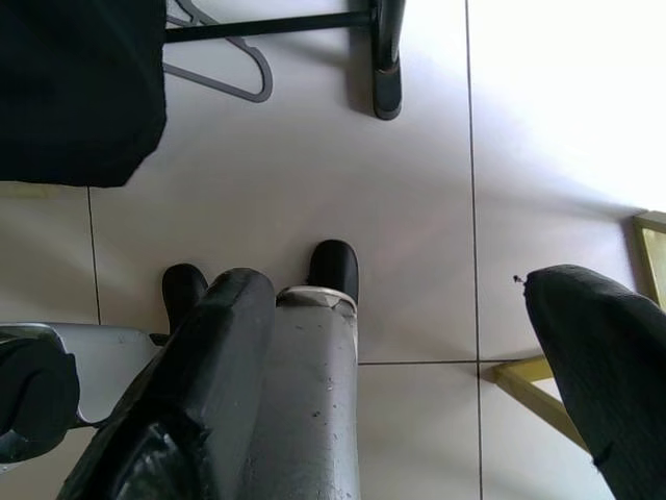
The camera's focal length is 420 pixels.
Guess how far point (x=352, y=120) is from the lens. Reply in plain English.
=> Estimated at 58.1 cm.
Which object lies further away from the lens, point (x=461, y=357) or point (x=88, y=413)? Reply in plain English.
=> Point (x=461, y=357), it's more distant.
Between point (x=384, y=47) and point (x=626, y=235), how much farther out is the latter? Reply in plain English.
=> Roughly 7.8 cm farther from the camera.
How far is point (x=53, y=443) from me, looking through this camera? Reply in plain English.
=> 30.6 cm or so.
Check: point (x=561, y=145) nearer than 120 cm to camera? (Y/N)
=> Y
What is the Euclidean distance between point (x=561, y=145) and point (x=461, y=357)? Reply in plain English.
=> Roughly 32.9 cm in a straight line.
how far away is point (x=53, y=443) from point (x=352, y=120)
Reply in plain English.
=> 48.0 cm or so.
